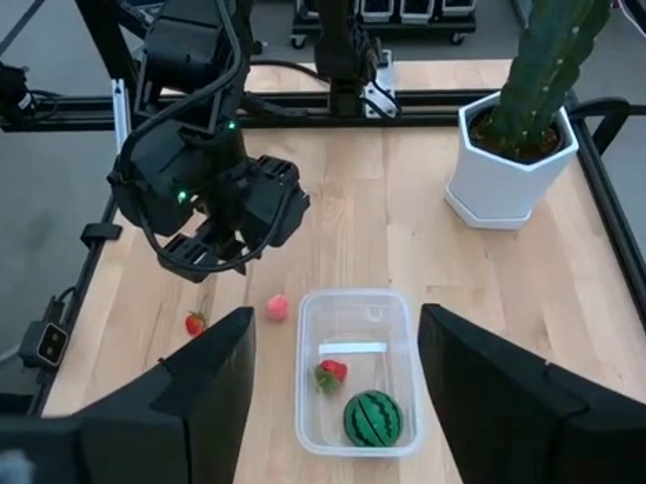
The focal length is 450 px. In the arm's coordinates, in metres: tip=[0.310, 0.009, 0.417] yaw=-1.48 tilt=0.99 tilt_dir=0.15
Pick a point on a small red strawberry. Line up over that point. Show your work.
Small red strawberry: pixel (329, 370)
Going straight down, the gripper lands: below the picture
Offset right in the picture ≈ -0.006 m
Offset up in the picture ≈ 0.139 m
Picture right, in the arm's axes = (cos(yaw), sin(yaw)) = (cos(-1.48), sin(-1.48)) = (0.091, -0.996)
Picture up, in the arm's axes = (-sin(yaw), cos(yaw)) = (0.996, 0.091)
Move = offset right × picture right + offset up × picture up = -0.006 × (0.091, -0.996) + 0.139 × (0.996, 0.091) = (0.138, 0.019) m
Goal = tip + move = (0.310, 0.009) + (0.138, 0.019) = (0.448, 0.028) m
Length of the move = √(0.138² + 0.019²) = 0.139 m
Lined up before the move (within 0.02 m)? 0.139 ≥ 0.02, so no
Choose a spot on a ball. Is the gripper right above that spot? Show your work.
Ball: pixel (372, 411)
Going straight down, the gripper lands: below the picture
Offset right in the picture ≈ 0.036 m
Offset up in the picture ≈ 0.086 m
Picture right, in the arm's axes = (cos(yaw), sin(yaw)) = (cos(-1.48), sin(-1.48)) = (0.091, -0.996)
Picture up, in the arm's axes = (-sin(yaw), cos(yaw)) = (0.996, 0.091)
Move = offset right × picture right + offset up × picture up = 0.036 × (0.091, -0.996) + 0.086 × (0.996, 0.091) = (0.089, -0.028) m
Goal = tip + move = (0.310, 0.009) + (0.089, -0.028) = (0.399, -0.019) m
Length of the move = √(0.089² + (-0.028)²) = 0.093 m
Lined up (within 0.02 m)? 0.093 ≥ 0.02, so no
